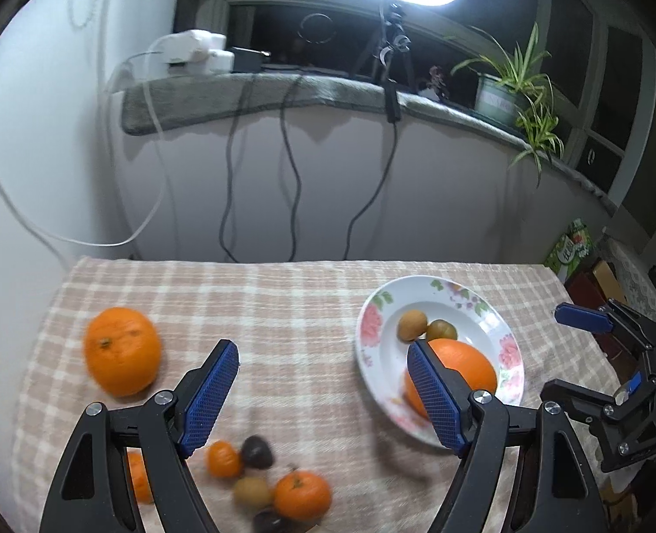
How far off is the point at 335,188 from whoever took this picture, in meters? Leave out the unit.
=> 0.447
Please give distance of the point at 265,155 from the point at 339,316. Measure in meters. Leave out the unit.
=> 0.278
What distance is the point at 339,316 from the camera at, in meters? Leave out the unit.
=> 0.261
